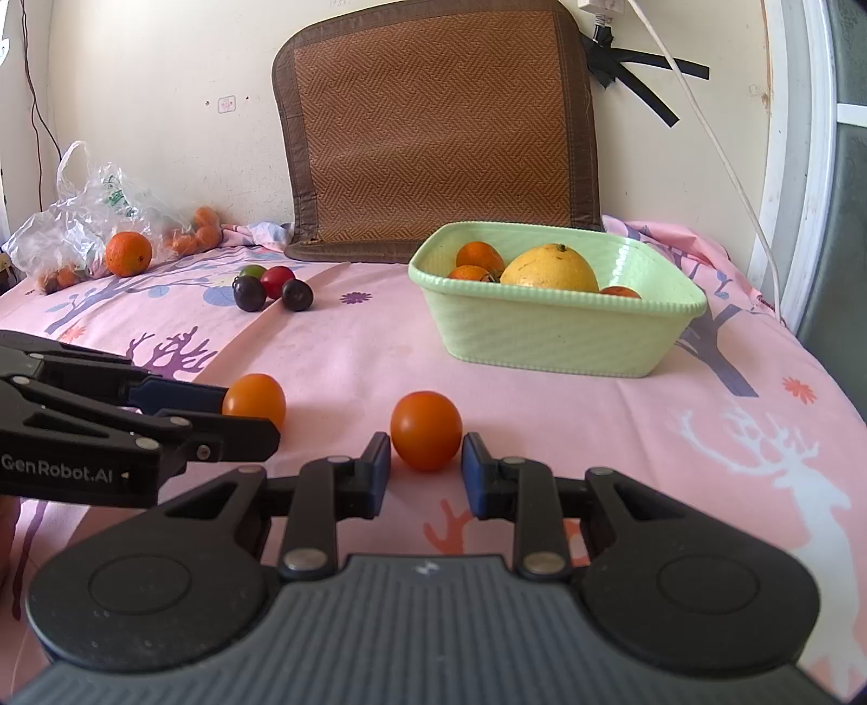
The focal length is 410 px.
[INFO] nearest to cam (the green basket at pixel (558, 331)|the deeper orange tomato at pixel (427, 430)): deeper orange tomato
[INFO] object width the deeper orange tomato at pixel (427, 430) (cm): 2.7
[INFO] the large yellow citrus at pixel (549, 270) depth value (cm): 21.6
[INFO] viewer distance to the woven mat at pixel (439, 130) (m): 0.422
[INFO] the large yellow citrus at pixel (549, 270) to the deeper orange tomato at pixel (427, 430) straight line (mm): 124
